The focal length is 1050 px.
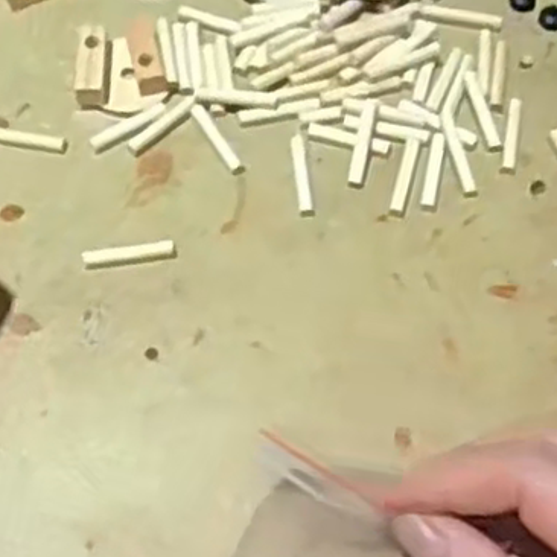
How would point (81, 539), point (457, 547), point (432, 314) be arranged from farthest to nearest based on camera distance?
1. point (432, 314)
2. point (81, 539)
3. point (457, 547)

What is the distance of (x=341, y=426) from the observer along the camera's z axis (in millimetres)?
331

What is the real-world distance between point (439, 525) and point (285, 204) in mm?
130

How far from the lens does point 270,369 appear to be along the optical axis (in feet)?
1.114

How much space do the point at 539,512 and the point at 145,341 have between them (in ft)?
0.459

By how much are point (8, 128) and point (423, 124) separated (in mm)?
149

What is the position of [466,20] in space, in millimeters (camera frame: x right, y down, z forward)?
(71, -97, 397)

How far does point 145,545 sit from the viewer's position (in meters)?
0.313

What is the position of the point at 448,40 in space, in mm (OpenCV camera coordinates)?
(63, -88, 391)

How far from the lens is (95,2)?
397 mm

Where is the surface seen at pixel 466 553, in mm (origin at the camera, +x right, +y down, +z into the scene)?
(48, 70, 275)

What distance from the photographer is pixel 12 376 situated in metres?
0.335

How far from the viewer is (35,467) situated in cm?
32.2

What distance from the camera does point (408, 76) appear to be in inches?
15.13

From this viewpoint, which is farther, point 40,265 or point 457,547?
point 40,265

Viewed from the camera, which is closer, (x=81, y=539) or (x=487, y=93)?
(x=81, y=539)

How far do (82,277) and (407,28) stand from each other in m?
0.152

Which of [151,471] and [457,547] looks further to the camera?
[151,471]

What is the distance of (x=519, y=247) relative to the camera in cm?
36.0

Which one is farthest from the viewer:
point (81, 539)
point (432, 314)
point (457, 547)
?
point (432, 314)

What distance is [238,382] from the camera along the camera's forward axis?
1.106 ft

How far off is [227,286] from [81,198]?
0.201 feet
